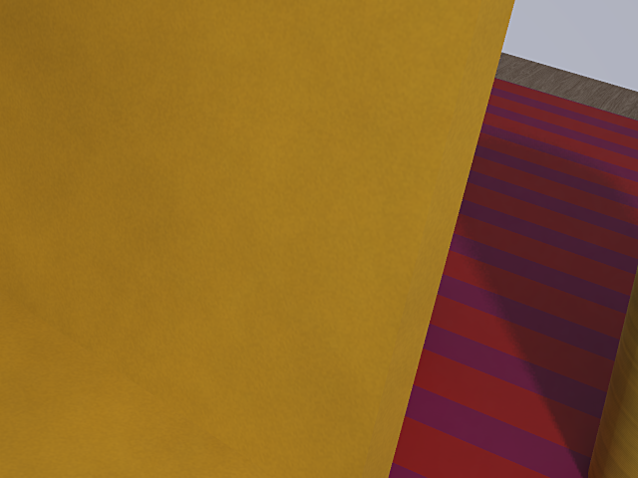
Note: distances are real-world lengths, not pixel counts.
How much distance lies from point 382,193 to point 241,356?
0.155ft

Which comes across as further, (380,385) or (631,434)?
(631,434)

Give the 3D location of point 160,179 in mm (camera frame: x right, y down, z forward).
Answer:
(-30, -11, 194)

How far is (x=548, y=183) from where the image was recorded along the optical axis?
40.5cm

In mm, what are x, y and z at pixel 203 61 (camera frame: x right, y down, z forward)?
(-20, -31, 180)

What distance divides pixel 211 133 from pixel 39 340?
0.224 feet

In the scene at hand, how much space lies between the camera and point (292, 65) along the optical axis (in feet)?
0.55

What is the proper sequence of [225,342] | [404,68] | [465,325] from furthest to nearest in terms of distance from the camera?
[465,325] > [225,342] > [404,68]

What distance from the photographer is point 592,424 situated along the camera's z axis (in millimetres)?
251

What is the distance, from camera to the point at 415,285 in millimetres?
166

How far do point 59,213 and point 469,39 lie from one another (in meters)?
0.10

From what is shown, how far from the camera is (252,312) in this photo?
0.19 metres

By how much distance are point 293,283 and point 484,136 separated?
0.28 meters

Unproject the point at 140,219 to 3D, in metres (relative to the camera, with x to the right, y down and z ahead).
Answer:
(-0.035, -0.004, 0.200)

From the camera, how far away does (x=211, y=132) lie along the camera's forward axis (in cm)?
18.3

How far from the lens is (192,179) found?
18.9cm

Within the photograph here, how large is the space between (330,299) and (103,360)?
0.07 metres

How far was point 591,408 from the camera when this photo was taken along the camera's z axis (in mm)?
258

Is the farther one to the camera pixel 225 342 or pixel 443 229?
pixel 225 342

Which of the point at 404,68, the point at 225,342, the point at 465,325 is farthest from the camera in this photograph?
the point at 465,325

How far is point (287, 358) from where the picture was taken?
18.4cm

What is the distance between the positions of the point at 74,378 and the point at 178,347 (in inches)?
0.99
